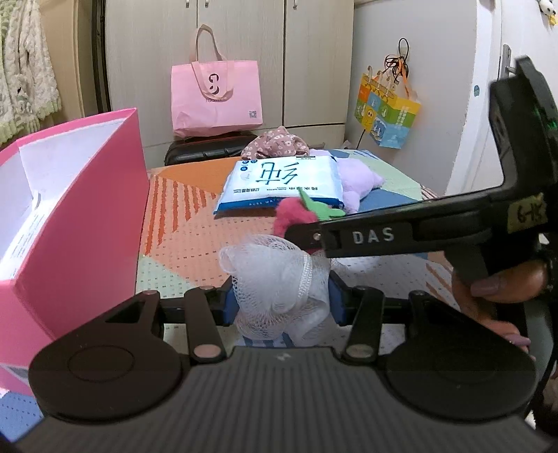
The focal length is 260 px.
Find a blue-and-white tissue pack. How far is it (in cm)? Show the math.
Pixel: (260, 183)
Opposite edges: (224, 186), (340, 180)
Size in the image = sqrt((340 - 224)**2 + (186 - 180)**2) = 116 px
True size ~ 12.1 cm
Depth = focal length * true size / size in the image = 260 * 12.1 / 116 = 27.1 cm
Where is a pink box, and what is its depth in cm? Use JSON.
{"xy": [72, 209], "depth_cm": 9.4}
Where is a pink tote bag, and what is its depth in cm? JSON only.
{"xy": [216, 98], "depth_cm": 80.7}
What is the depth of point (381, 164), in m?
0.416
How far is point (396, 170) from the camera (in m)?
0.403
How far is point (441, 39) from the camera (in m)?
0.572
